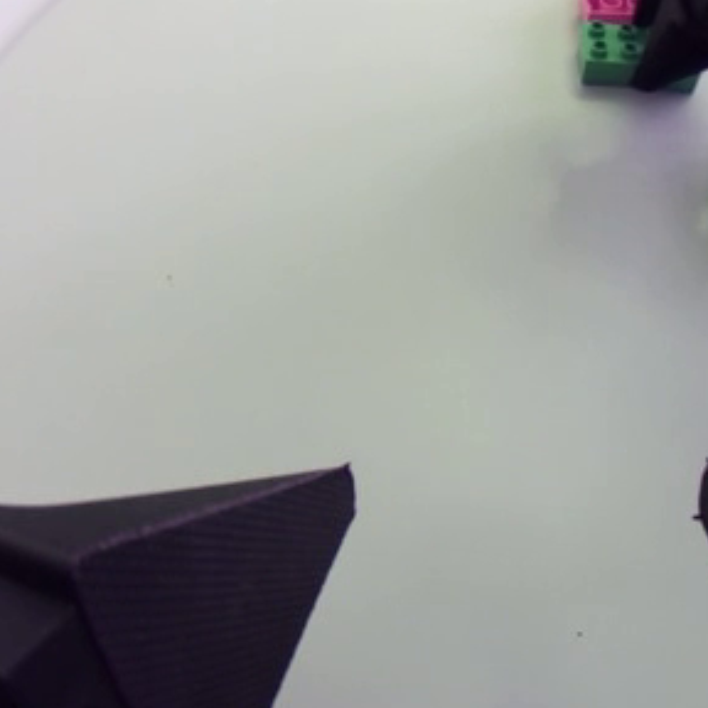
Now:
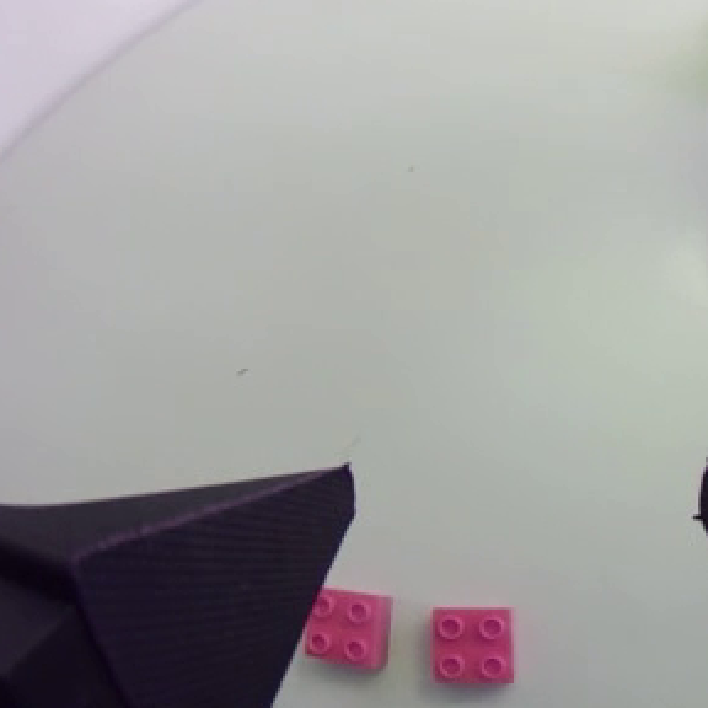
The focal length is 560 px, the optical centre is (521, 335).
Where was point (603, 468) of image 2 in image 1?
[444, 627]
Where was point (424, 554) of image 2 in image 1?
out of view
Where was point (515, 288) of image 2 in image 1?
[300, 420]
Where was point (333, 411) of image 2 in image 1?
hidden
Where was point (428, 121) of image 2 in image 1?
[184, 202]
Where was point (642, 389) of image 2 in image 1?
[472, 524]
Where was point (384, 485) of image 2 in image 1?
hidden
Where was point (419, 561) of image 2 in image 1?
out of view
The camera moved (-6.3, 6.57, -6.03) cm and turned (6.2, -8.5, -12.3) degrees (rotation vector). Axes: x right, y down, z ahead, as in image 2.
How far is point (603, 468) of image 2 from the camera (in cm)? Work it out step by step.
In image 1: (444, 627)
Lens distortion: too large to triangulate
Depth by eye ≈ 24.1 cm
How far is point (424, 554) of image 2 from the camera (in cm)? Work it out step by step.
In image 1: out of view, so can't triangulate
Depth by eye ≈ 22.7 cm
